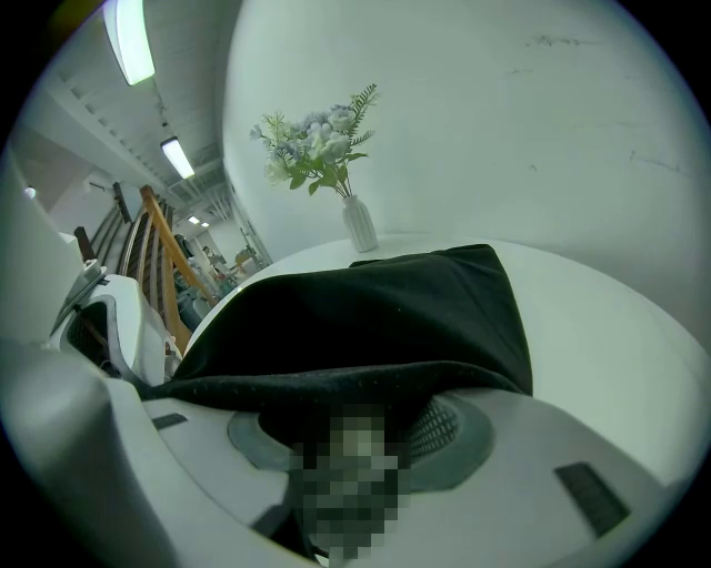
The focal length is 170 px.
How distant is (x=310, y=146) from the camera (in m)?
0.214

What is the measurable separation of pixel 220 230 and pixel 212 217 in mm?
357

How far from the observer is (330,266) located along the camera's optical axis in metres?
0.392

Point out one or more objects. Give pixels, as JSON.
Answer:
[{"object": "hem", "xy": [332, 382]}]

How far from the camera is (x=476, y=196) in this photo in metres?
0.243

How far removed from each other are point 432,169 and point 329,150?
0.650ft

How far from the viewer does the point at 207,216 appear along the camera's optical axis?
304.2 cm

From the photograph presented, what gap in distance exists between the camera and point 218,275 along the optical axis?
327.4 cm

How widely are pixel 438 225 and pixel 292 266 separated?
1.378ft

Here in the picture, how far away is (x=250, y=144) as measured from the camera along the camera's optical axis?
823 mm

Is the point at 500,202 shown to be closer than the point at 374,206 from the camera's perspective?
Yes

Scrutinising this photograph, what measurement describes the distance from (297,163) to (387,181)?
0.804ft

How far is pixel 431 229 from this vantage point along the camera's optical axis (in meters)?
0.352

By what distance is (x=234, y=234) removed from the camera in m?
3.592

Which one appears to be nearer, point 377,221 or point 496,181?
point 496,181

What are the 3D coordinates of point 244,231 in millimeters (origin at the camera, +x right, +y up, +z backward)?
(-2658, 1303, -3418)

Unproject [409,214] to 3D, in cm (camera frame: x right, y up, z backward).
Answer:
(12.2, 17.1, -37.3)

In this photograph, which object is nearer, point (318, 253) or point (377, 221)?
point (377, 221)
